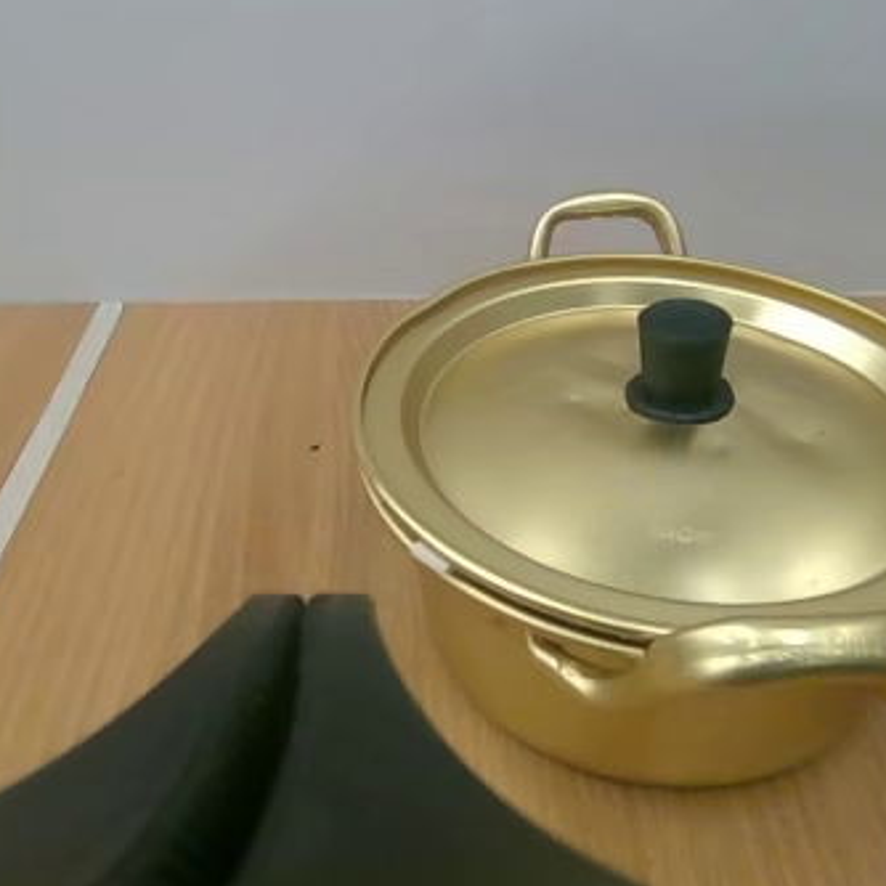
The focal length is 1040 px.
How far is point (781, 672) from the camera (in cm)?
19.4
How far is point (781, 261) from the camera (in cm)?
47.1
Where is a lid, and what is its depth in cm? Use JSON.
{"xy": [632, 446], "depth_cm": 25.5}
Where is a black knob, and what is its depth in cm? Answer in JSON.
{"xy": [680, 388], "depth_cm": 25.9}
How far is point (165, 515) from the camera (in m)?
0.353
